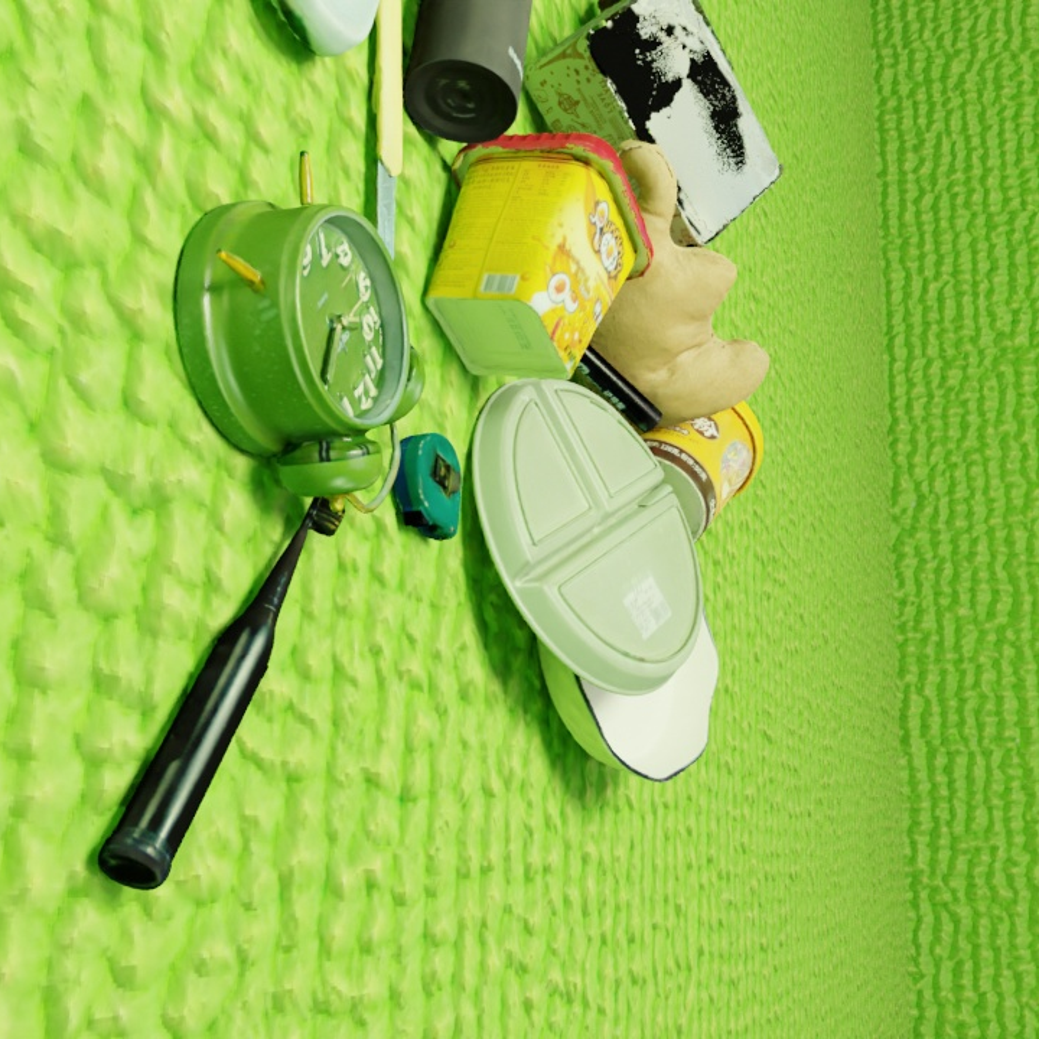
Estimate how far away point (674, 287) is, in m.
0.909
